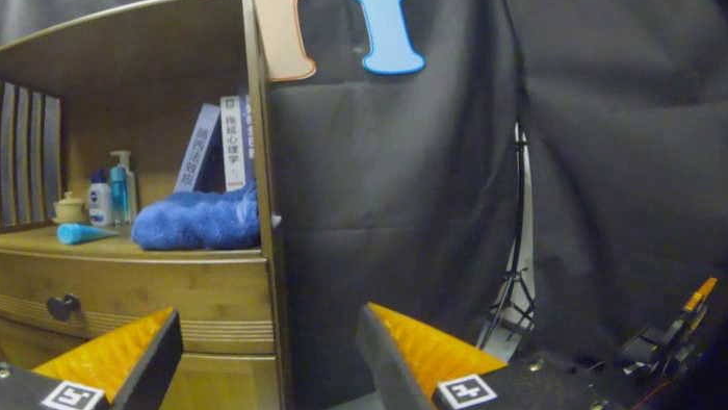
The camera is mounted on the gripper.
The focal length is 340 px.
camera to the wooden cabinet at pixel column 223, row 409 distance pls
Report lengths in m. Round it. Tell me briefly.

Roughly 0.38 metres from the viewpoint.

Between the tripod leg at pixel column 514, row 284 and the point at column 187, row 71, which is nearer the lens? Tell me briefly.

The point at column 187, row 71, it seems.

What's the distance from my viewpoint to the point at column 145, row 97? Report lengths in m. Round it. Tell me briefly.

Its depth is about 0.63 metres.

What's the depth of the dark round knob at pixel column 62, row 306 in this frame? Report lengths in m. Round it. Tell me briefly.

It's about 0.28 metres away.

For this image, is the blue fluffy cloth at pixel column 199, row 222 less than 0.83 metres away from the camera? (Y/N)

Y.

